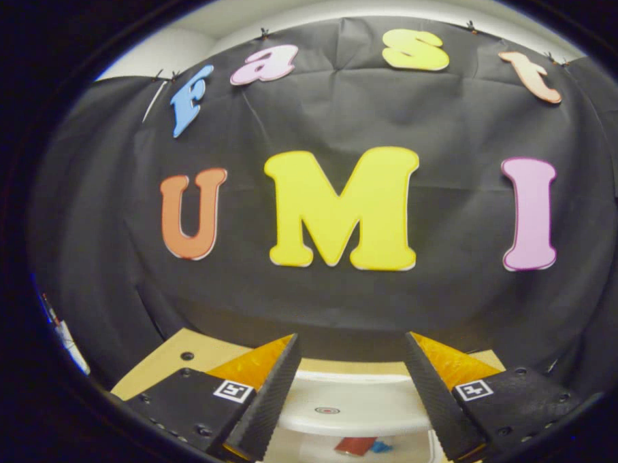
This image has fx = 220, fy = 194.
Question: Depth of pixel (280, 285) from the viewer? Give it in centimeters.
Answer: 55.4 cm

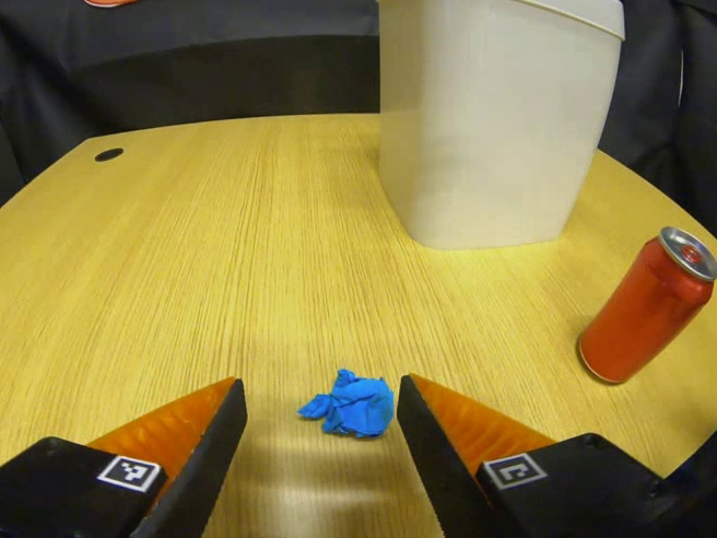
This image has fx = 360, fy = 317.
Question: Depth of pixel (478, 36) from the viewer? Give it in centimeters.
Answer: 15.3 cm

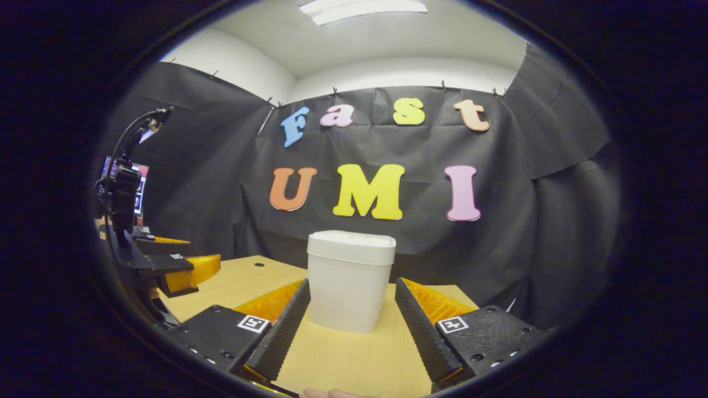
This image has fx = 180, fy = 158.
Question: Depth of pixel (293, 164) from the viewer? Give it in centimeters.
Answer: 104.6 cm

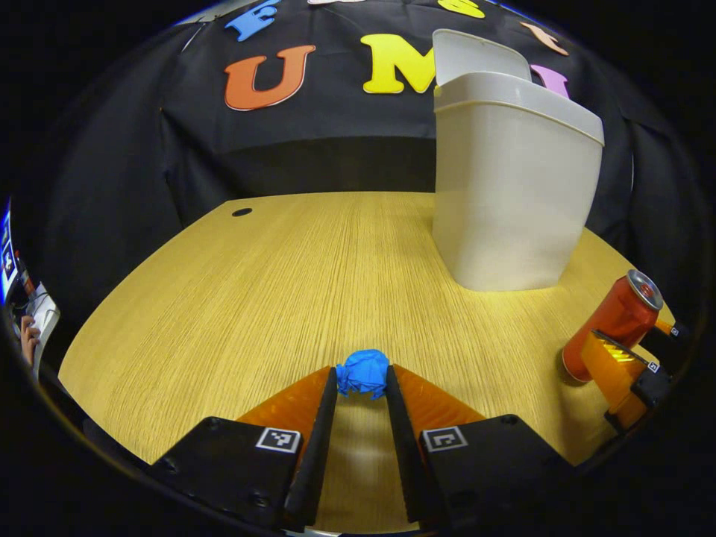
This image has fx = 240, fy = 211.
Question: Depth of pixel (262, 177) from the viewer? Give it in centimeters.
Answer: 61.7 cm

